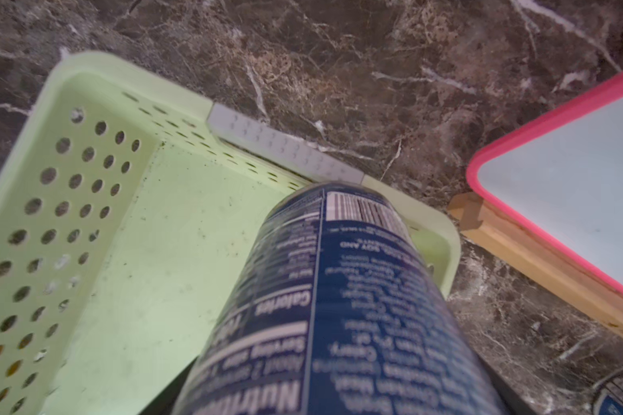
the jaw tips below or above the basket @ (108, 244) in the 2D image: below
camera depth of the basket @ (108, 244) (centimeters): 18
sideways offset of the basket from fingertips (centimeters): left by 15
